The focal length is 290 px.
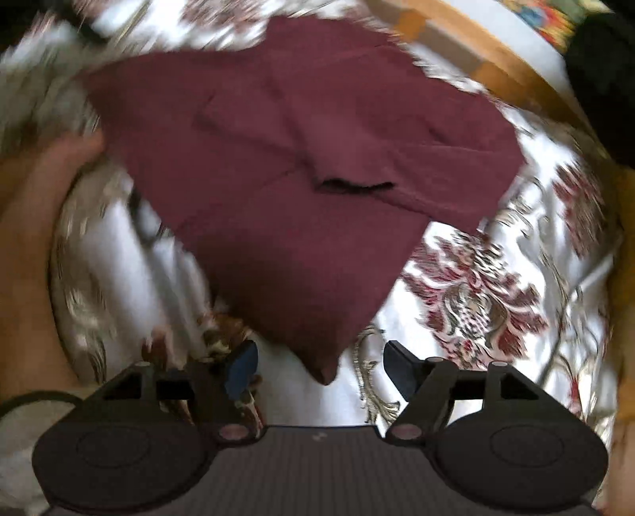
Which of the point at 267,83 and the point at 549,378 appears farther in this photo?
the point at 267,83

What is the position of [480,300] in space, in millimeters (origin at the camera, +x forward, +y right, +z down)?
(259, 156, 24)

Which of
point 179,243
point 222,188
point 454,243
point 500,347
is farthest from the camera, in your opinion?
point 454,243

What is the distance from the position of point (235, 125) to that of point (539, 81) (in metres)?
0.601

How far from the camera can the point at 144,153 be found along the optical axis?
7.51 inches

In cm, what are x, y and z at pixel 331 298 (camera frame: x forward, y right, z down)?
(19.9, 0.7, 1.5)

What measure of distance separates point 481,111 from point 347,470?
1.653 ft

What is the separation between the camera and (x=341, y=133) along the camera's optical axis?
28.7cm

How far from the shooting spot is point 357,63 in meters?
0.347

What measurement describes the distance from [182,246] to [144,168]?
0.078m

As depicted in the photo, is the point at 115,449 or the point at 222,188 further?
the point at 222,188

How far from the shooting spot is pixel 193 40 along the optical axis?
0.963ft

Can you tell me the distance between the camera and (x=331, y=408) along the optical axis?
0.559ft

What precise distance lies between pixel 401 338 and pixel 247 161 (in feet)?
0.603

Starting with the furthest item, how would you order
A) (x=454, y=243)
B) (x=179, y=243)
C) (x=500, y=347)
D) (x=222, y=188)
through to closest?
(x=454, y=243), (x=500, y=347), (x=222, y=188), (x=179, y=243)

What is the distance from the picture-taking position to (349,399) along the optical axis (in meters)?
0.177

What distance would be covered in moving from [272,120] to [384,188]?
12.9cm

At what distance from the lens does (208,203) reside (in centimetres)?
19.4

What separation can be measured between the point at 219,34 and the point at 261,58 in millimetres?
116

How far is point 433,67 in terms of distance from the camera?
428mm

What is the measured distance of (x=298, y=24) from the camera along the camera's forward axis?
349 mm

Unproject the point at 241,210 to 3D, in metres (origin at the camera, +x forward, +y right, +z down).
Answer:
(0.202, -0.057, -0.046)

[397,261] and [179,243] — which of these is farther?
[397,261]
